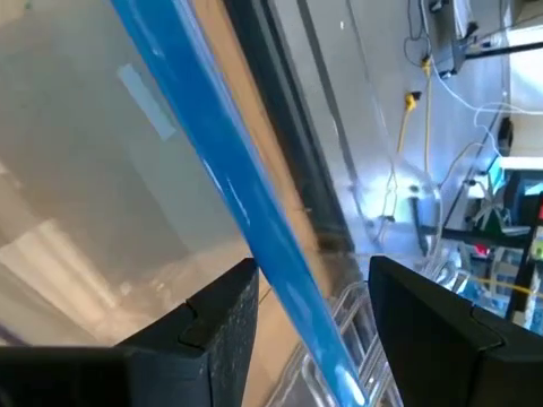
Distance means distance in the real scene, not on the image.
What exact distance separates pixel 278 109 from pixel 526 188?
438.0cm

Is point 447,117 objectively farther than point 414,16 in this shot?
Yes

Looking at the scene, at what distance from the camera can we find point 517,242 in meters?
2.736

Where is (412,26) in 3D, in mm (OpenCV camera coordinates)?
(956, -1202, 2482)

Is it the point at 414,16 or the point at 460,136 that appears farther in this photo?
the point at 460,136

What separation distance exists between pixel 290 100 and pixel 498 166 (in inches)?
172.49

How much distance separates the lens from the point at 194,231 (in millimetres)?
213

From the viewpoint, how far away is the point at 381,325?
3.66 inches

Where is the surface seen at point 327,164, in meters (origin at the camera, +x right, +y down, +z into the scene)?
(0.042, -0.029, 0.278)

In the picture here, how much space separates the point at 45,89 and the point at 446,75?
3.405m

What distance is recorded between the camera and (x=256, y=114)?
24.2cm

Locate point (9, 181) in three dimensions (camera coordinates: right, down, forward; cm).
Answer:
(-10.3, -0.9, 14.3)

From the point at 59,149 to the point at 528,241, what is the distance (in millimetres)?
2399

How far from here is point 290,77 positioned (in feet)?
0.789

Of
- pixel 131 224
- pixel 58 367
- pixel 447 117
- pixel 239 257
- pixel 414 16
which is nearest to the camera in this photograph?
pixel 58 367

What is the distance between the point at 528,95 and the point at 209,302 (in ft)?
15.586

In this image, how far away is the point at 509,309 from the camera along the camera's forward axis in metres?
1.772

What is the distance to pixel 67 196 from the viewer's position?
0.159 m

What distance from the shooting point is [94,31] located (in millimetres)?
161

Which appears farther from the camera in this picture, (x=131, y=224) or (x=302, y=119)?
(x=302, y=119)

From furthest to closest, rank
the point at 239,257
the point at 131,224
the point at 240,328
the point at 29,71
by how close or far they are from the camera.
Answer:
the point at 239,257 > the point at 131,224 > the point at 29,71 > the point at 240,328

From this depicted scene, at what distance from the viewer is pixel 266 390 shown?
27.9 centimetres

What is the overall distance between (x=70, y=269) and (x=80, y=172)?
0.145 feet
